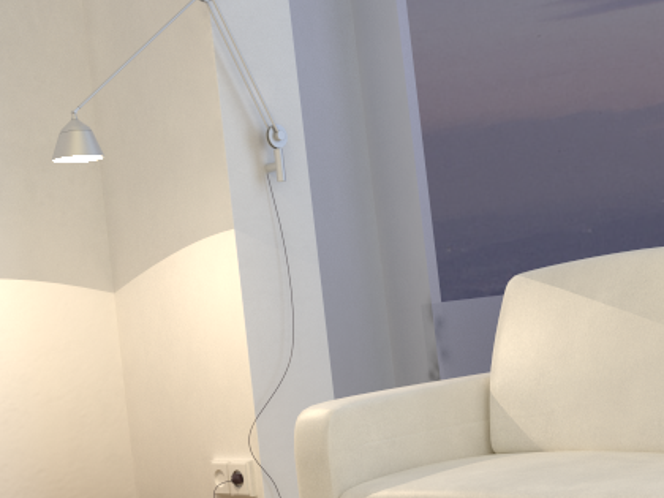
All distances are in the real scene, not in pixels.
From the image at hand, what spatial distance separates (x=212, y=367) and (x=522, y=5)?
267 inches

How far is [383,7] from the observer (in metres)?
7.50

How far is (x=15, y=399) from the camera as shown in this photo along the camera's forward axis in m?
4.66

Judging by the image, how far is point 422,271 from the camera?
7.39m

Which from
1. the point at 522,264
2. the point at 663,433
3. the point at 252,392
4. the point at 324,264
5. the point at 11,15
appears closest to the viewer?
the point at 663,433

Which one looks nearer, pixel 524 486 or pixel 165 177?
pixel 524 486

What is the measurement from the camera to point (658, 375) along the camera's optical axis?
3361 millimetres

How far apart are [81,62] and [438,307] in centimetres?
297

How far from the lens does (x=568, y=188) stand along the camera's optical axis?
1065 centimetres

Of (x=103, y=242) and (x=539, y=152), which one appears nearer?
(x=103, y=242)

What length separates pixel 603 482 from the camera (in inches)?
115

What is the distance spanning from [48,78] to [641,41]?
263 inches

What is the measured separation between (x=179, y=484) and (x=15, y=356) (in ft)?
2.33

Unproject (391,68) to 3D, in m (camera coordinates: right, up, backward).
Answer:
(0.31, 0.95, -7.48)

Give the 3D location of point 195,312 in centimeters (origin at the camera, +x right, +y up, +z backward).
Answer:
(-46, -21, -464)

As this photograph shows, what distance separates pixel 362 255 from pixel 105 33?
2874mm

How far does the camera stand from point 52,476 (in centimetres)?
472

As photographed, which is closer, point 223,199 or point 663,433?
point 663,433

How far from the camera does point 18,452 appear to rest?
15.2ft

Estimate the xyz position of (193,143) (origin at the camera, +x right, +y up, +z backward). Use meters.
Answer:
(-0.46, 0.35, -4.60)

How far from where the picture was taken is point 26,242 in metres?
4.75

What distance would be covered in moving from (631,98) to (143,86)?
653 cm

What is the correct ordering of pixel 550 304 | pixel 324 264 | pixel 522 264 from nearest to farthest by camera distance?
pixel 550 304, pixel 324 264, pixel 522 264
